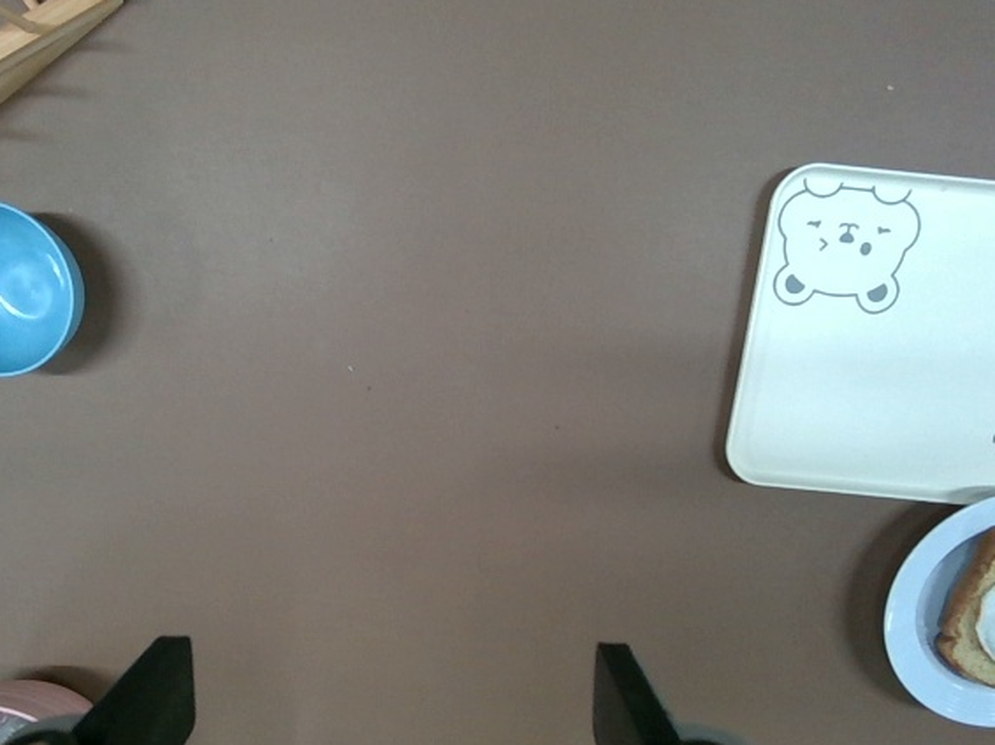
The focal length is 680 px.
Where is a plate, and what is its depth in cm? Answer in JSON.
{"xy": [864, 396], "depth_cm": 57.6}
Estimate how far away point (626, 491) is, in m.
0.60
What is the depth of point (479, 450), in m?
0.59
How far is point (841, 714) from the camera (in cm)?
63.8
